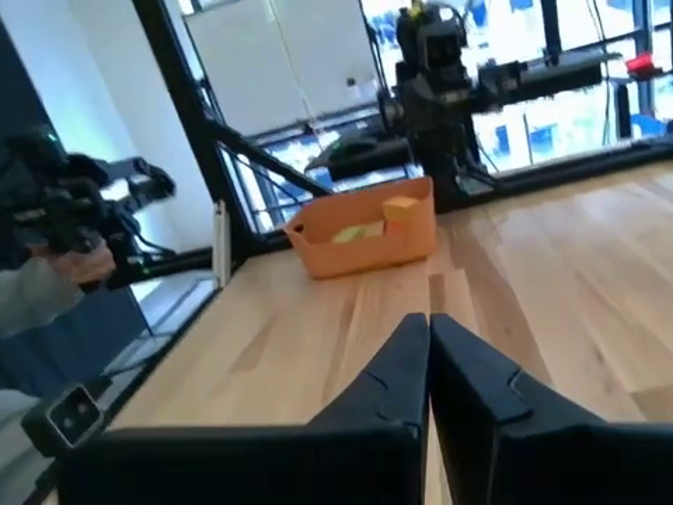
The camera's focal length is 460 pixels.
Does the orange bin seen at [341, 211] measure narrower than 31cm?
Answer:
yes
Given the location of the block seen at [397, 205], what camera-frame translation (left/right, up/down, forward/back) would bring the orange bin seen at [341, 211] to it? Report lengths in centimeters. Count right and down and forward as positive.
Answer:
8.5, -0.1, -7.6
